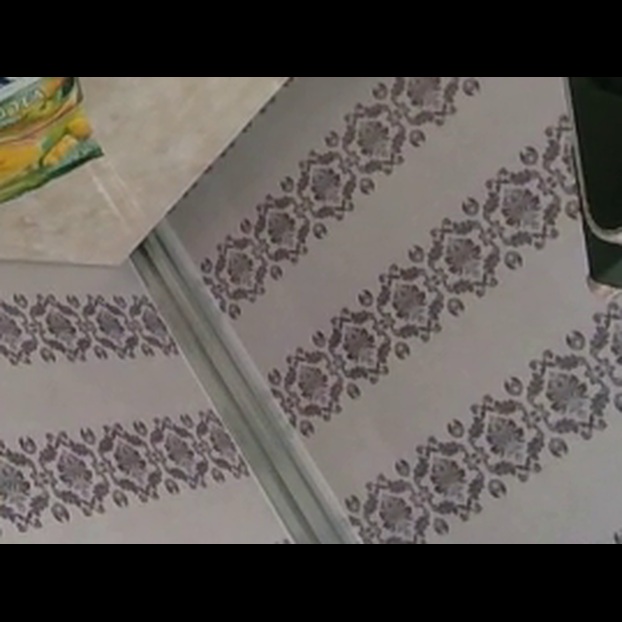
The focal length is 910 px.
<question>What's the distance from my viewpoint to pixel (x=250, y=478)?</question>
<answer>about 81.8 centimeters</answer>
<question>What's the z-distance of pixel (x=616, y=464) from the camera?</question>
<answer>about 69.0 centimeters</answer>
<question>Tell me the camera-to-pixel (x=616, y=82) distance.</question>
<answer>about 10.4 centimeters</answer>
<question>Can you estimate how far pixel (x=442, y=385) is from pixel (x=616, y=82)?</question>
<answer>about 66.8 centimeters</answer>
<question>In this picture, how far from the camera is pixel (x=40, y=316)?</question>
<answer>about 74.6 centimeters</answer>
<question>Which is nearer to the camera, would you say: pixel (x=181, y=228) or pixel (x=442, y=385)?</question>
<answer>pixel (x=442, y=385)</answer>
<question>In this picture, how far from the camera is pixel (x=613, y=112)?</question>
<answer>about 10.3 centimeters</answer>
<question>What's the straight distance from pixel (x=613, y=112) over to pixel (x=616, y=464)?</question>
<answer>about 63.1 centimeters</answer>
